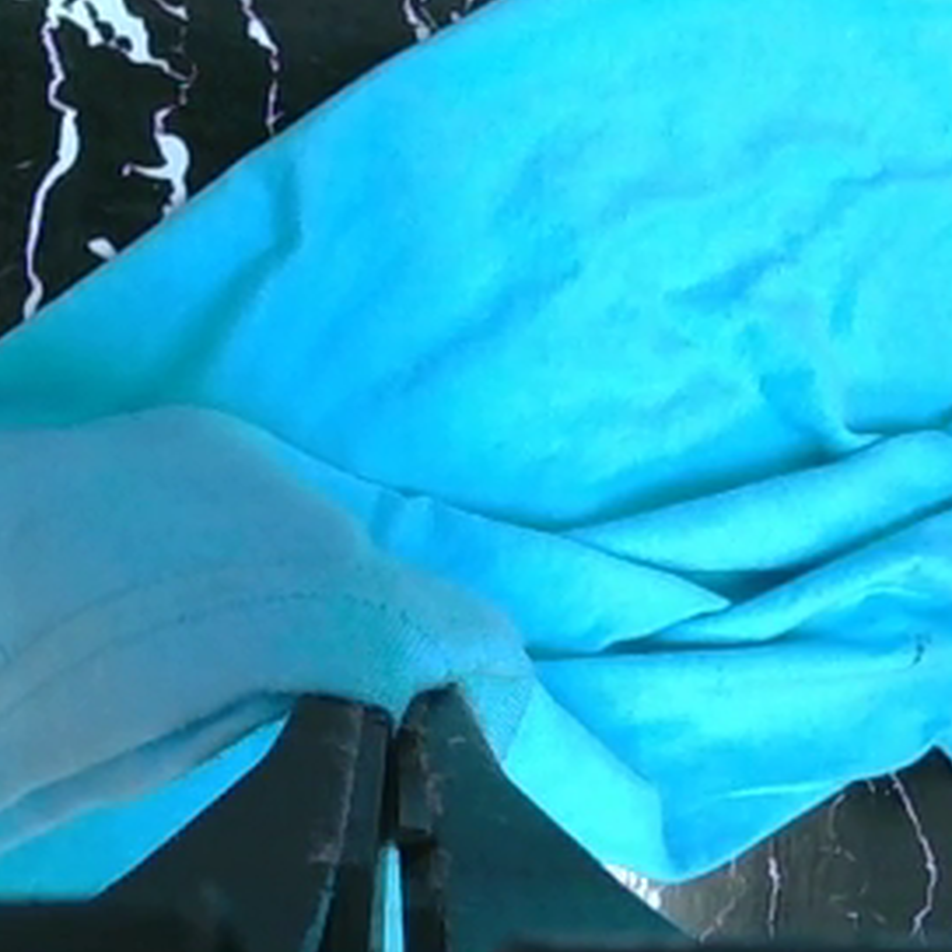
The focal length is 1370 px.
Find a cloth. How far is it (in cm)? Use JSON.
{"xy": [817, 351], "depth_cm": 38.5}
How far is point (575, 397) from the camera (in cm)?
36.0
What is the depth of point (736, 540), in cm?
37.3
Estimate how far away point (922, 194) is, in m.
0.403
